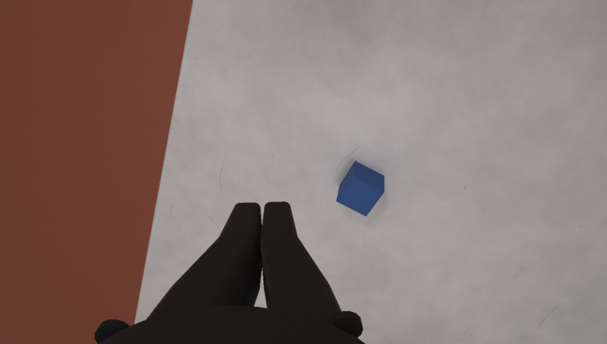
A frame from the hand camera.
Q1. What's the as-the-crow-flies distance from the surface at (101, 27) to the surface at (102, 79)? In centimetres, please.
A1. 18.0 centimetres

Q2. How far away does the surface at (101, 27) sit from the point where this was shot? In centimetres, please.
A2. 118.6 centimetres

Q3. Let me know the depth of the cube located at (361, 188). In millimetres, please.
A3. 293 millimetres

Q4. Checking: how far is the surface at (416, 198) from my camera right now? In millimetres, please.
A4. 320 millimetres

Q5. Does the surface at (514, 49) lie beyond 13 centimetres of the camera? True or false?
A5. true

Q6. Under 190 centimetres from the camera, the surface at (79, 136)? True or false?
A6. true

